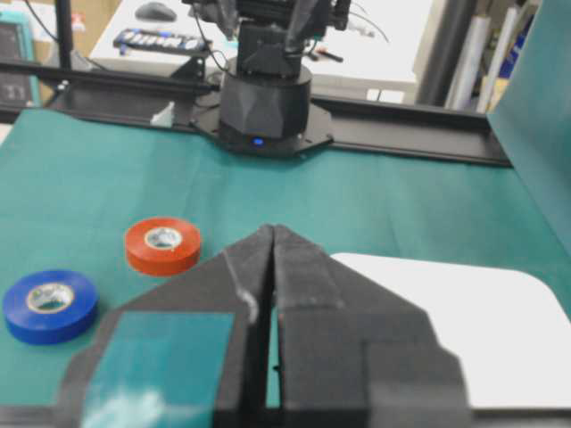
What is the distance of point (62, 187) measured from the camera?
0.657 meters

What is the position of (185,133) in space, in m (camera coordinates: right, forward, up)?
(-0.135, 0.809, 0.125)

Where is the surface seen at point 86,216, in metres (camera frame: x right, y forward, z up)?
(-0.208, 0.618, 0.007)

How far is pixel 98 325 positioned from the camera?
0.083m

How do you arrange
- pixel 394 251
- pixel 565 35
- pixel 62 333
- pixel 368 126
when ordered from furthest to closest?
pixel 368 126 → pixel 565 35 → pixel 394 251 → pixel 62 333

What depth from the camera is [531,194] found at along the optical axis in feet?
2.550

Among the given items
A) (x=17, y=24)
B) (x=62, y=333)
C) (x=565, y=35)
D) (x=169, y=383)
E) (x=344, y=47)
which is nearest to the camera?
(x=169, y=383)

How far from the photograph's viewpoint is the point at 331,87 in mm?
1236

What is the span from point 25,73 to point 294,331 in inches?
37.49

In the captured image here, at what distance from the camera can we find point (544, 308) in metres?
0.530

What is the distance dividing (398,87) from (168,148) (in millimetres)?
653

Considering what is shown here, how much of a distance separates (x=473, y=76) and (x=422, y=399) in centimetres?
319.2

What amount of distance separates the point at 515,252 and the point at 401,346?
629 millimetres

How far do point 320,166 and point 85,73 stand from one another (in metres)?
0.413

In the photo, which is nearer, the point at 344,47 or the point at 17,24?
the point at 344,47

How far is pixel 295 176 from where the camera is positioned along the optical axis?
2.453ft

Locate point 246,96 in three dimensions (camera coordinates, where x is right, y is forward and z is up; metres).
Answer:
(-0.046, 0.755, 0.164)

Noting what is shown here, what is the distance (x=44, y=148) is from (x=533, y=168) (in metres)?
0.646

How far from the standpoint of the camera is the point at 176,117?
2.756 ft

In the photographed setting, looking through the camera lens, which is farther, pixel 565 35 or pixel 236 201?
pixel 565 35

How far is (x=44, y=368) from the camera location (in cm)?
44.7

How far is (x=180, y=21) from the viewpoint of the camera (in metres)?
1.347

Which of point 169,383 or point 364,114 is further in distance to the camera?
point 364,114
